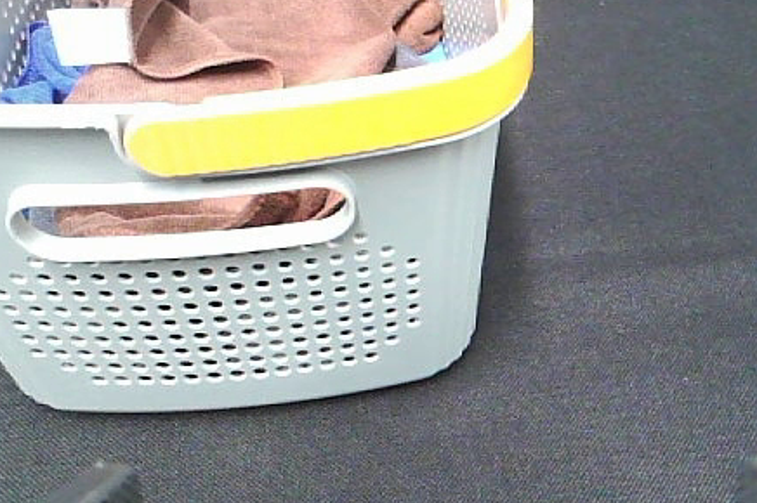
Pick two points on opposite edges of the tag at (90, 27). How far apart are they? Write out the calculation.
Physical size ≈ 2.7 cm
Edges: (89, 7), (92, 64)
Size in pixels = √((92 − 89)² + (64 − 7)²) = 57 px
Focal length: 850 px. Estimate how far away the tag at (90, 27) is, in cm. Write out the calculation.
Depth = focal length × physical size / size in pixels = 850 × 2.7 / 57 = 40.3 cm
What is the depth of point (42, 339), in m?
0.362
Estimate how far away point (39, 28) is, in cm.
49.1
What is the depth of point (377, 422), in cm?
41.4
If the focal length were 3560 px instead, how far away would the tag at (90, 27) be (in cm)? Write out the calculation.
Depth = focal length × physical size / size in pixels = 3560 × 2.7 / 57 = 168.6 cm
